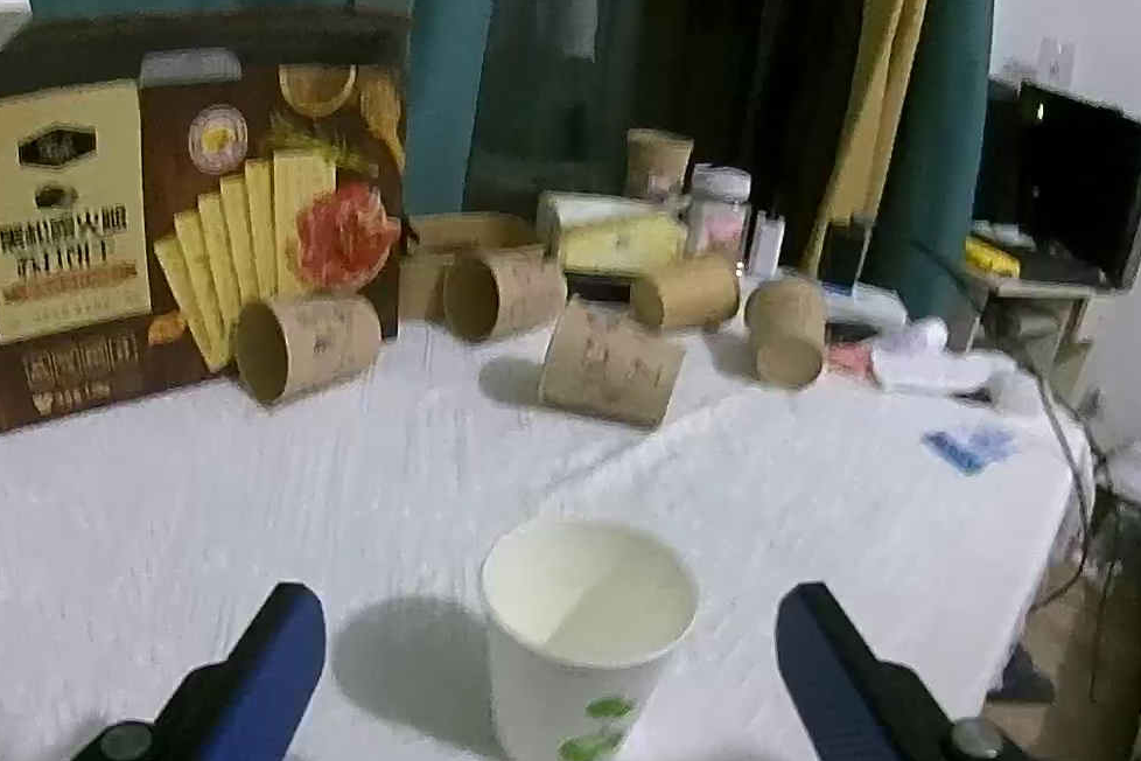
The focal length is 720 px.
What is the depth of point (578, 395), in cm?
48.2
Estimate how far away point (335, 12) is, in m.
0.425
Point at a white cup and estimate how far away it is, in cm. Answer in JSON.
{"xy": [590, 604], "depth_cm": 25.7}
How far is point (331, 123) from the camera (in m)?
0.459
